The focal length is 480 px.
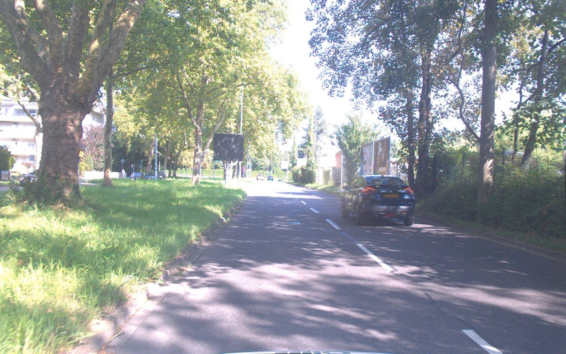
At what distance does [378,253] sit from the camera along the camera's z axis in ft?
30.1

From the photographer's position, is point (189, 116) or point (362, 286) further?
point (189, 116)

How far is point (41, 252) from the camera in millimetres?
6504

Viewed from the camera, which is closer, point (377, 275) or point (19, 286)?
point (19, 286)

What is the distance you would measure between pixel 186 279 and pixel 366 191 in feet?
26.4

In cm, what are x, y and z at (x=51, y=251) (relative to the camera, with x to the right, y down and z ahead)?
(-331, 104, 666)

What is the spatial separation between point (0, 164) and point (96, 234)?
44339 millimetres

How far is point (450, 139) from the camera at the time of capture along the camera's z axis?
20276 mm

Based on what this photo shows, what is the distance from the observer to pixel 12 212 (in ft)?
35.2

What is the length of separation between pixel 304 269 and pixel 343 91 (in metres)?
17.6

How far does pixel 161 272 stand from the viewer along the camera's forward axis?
6387 millimetres

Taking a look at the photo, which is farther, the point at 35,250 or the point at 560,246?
the point at 560,246

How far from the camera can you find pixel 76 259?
6.17m

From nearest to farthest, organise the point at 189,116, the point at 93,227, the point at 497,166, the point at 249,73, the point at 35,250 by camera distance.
1. the point at 35,250
2. the point at 93,227
3. the point at 497,166
4. the point at 249,73
5. the point at 189,116

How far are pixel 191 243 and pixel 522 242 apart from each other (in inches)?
283

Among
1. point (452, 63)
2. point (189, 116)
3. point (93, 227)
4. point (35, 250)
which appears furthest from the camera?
point (189, 116)

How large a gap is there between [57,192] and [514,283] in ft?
33.1

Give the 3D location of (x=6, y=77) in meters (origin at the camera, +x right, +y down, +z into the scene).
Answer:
(-21.08, -6.90, 35.72)

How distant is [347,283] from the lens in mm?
6610

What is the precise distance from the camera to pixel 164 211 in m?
12.7

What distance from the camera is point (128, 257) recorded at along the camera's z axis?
674 cm

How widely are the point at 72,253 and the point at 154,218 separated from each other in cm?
524

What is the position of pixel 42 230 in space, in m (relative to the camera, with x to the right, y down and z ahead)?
(-4.27, 0.94, 8.28)
